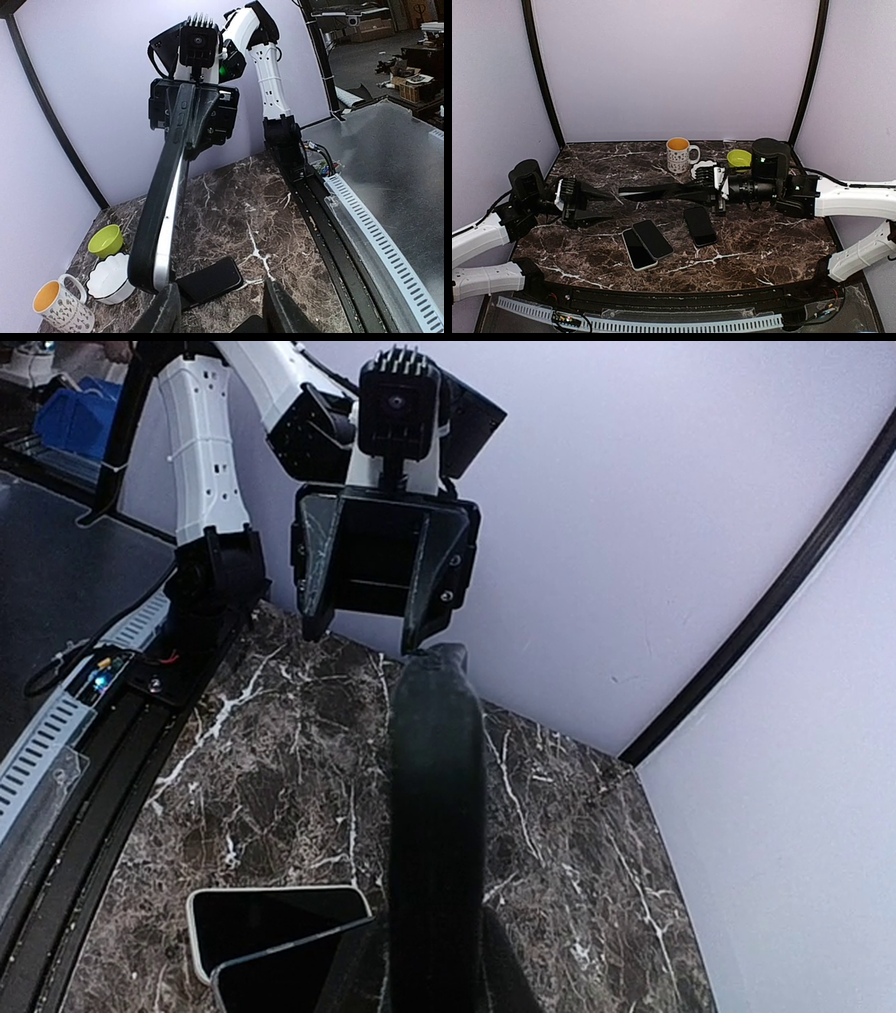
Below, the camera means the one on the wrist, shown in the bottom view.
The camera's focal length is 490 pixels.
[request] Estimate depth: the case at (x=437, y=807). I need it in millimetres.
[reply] Maybe 57 millimetres.
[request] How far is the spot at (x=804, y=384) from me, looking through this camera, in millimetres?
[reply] 528 millimetres from the camera.
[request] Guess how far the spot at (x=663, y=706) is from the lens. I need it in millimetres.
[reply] Estimated at 865 millimetres.
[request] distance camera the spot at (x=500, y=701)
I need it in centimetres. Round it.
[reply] Around 83 centimetres.
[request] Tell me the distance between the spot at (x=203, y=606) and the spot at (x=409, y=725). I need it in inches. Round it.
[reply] The distance is about 18 inches.
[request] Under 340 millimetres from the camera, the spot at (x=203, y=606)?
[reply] No
